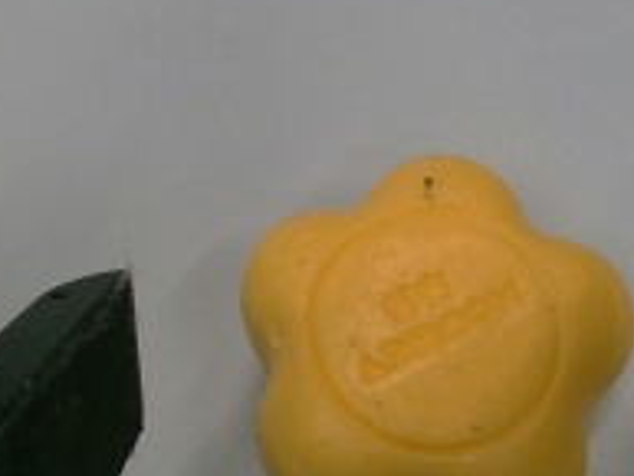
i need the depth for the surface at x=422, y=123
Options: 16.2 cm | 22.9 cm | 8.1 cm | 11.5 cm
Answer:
16.2 cm
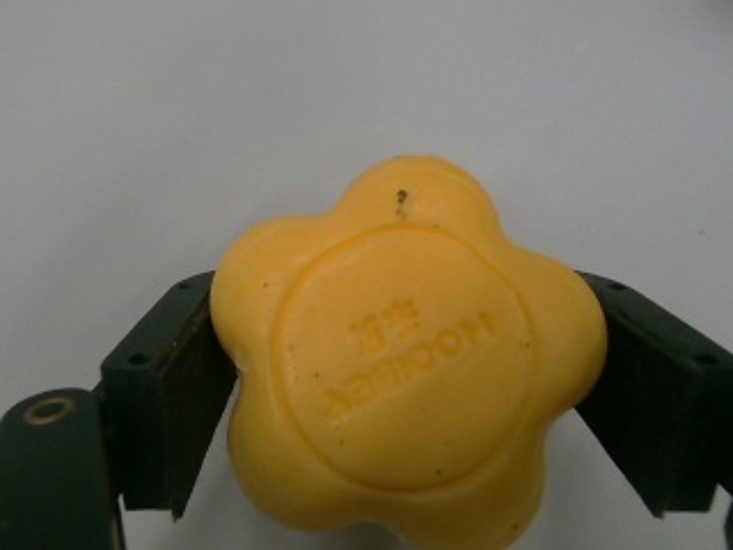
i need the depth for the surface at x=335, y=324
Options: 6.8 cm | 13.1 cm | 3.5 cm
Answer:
6.8 cm
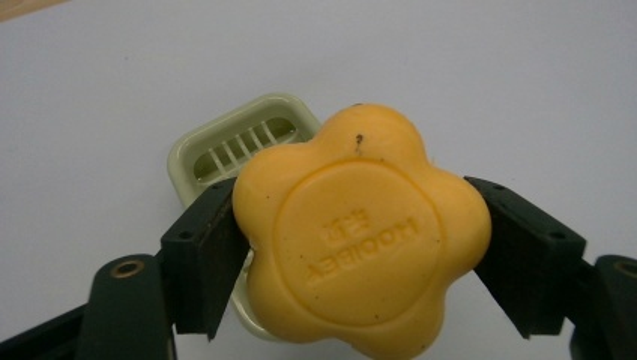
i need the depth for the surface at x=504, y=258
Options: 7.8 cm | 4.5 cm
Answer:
7.8 cm
